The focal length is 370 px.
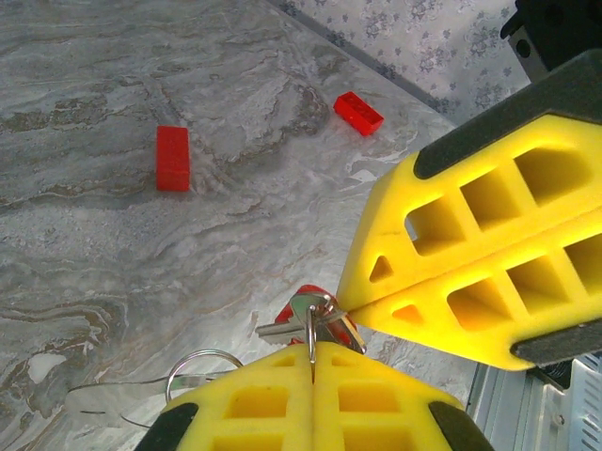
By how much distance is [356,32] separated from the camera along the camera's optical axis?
0.678m

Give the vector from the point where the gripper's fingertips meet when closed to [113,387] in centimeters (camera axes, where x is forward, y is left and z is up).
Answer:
(16.2, 13.6, -7.8)

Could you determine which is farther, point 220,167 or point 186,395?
point 220,167

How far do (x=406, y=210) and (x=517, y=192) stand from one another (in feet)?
0.068

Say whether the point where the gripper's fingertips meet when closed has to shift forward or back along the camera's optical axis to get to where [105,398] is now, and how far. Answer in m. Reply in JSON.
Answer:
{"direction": "forward", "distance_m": 0.157}

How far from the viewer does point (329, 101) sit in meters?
0.527

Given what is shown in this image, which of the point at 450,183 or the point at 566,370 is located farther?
the point at 566,370

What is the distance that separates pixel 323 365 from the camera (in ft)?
0.253

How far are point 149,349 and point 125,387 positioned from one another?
0.095ft

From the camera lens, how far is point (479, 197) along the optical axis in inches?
3.15

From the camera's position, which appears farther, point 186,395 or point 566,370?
point 566,370

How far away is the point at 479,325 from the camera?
7.9 cm

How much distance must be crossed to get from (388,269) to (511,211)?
27 mm

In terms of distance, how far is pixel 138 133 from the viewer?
38.9 centimetres

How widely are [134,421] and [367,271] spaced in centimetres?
24.4

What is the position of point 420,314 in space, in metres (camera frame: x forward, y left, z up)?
(0.081, -0.025, -0.019)

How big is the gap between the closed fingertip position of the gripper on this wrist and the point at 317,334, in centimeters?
0.8

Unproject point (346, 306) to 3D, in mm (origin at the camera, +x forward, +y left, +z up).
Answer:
(86, -10, -19)

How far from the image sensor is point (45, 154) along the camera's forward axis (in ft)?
1.121

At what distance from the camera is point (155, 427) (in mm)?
58

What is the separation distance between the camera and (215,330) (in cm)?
30.0

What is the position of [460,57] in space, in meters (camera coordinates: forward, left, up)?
(0.608, -0.257, 0.280)

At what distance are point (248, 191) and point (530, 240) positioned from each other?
0.338m

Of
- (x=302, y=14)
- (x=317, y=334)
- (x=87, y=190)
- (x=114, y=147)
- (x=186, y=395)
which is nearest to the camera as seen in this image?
(x=186, y=395)

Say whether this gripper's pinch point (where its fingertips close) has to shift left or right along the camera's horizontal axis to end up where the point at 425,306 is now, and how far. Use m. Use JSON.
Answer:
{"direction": "right", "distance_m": 0.025}

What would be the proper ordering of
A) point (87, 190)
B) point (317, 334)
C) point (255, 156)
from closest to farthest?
point (317, 334) → point (87, 190) → point (255, 156)

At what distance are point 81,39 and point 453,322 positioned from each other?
53.6 centimetres
